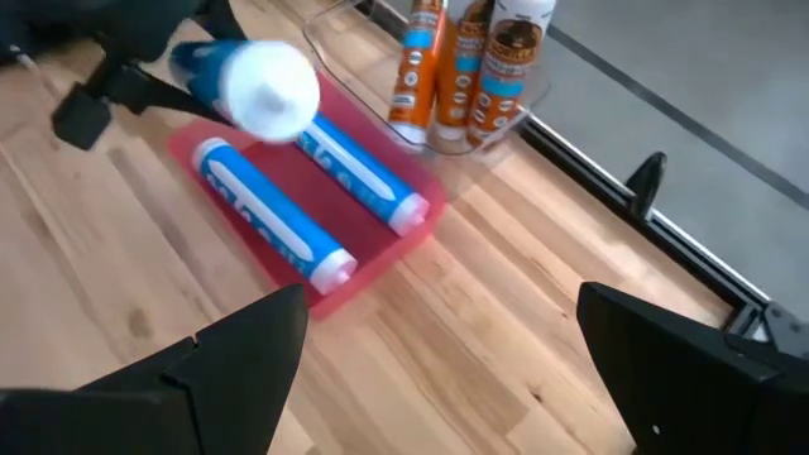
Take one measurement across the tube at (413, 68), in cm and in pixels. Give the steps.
Actual size ≈ 4.2 cm
Edges: (400, 66), (436, 73)
Size in pixels = √((436 − 400)² + (73 − 66)²) = 37 px
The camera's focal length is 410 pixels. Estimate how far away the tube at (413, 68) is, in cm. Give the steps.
Distance = focal length × actual size ÷ size in pixels = 410 × 4.2 ÷ 37 = 46.5 cm
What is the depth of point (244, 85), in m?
0.24
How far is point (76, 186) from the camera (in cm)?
47.2
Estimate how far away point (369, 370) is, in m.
0.40
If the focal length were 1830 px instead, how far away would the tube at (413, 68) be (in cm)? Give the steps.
Distance = focal length × actual size ÷ size in pixels = 1830 × 4.2 ÷ 37 = 207.7 cm
